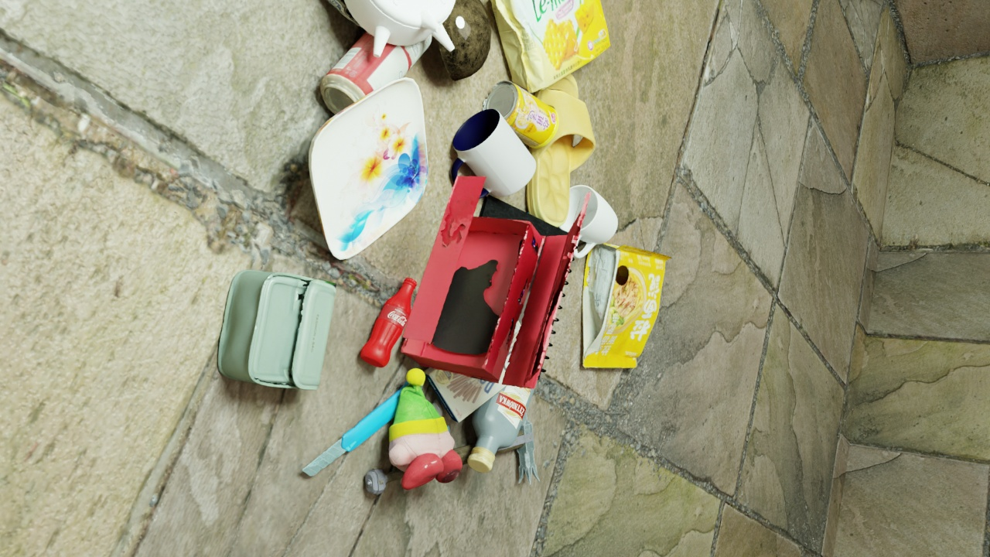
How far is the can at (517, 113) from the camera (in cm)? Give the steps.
Edge pixels: (488, 93), (554, 135)
True size ≈ 11.5 cm
Size in pixels = sqrt((554 - 488)^2 + (135 - 93)^2) = 78 px
Focal length ≈ 710 px
Depth = focal length * true size / size in pixels = 710 * 11.5 / 78 = 104.7 cm
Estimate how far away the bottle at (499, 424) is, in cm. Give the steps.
Edge pixels: (505, 385), (486, 472)
True size ≈ 12.7 cm
Size in pixels = sqrt((505 - 486)^2 + (472 - 385)^2) = 89 px
Depth = focal length * true size / size in pixels = 710 * 12.7 / 89 = 101.3 cm
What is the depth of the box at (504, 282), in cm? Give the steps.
Edge pixels: (480, 176), (422, 366)
True size ≈ 24.3 cm
Size in pixels = sqrt((480 - 422)^2 + (366 - 176)^2) = 199 px
Depth = focal length * true size / size in pixels = 710 * 24.3 / 199 = 86.7 cm
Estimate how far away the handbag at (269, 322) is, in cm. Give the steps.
Edge pixels: (286, 273), (265, 386)
True size ≈ 12.3 cm
Size in pixels = sqrt((286 - 265)^2 + (386 - 273)^2) = 115 px
Depth = focal length * true size / size in pixels = 710 * 12.3 / 115 = 75.9 cm
